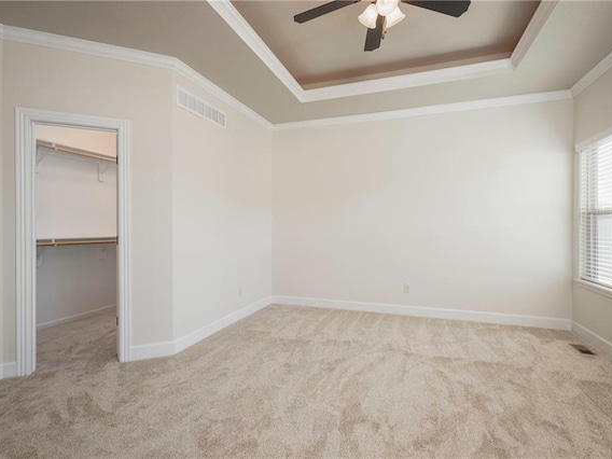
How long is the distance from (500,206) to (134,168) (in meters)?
4.20

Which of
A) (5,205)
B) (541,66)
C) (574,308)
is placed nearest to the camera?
(5,205)

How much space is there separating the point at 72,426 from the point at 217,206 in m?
2.32

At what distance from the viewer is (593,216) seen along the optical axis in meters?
3.28

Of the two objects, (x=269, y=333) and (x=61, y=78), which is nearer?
(x=61, y=78)

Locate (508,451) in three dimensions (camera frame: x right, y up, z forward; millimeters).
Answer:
(1115, -1227, 1674)

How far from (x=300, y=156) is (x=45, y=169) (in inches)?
128

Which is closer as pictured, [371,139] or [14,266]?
[14,266]

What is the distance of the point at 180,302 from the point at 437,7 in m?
3.29

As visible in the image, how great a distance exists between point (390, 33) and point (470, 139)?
1808mm

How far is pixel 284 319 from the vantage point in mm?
4039

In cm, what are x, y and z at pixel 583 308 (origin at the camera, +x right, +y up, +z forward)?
(307, -87, 335)

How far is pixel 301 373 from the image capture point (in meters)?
2.56

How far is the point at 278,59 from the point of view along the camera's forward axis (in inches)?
130

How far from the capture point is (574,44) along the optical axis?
8.63 feet

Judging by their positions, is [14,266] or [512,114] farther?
[512,114]

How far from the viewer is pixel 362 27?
2.87 meters

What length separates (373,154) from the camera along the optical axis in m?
4.37

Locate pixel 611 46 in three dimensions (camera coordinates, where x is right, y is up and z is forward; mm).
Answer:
(2696, 1613, 2677)

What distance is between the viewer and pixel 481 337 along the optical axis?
3356 mm

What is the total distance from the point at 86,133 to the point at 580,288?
252 inches

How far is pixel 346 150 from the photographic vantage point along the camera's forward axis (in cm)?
449

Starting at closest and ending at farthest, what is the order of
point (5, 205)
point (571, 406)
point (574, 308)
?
point (571, 406) < point (5, 205) < point (574, 308)
